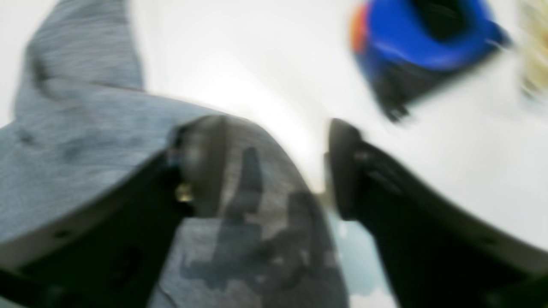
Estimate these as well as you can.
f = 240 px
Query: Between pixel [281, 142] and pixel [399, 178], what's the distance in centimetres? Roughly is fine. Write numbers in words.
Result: Twelve centimetres.
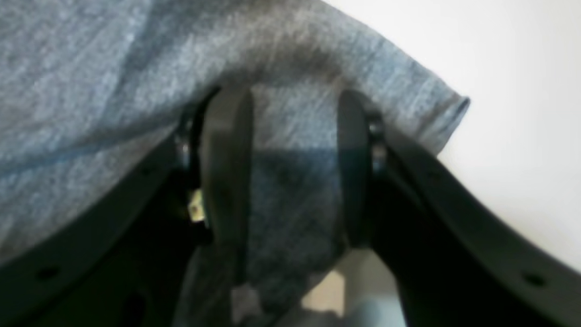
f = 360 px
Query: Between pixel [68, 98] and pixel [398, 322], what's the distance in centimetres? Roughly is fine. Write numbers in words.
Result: Twelve centimetres.
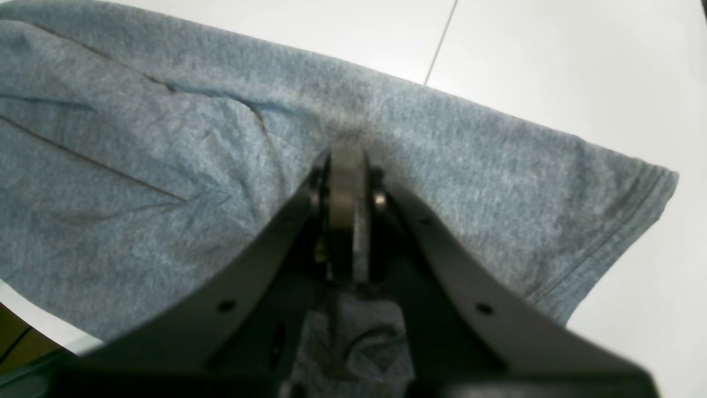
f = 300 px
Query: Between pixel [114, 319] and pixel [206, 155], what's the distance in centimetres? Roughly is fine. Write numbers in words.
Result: Eleven centimetres.
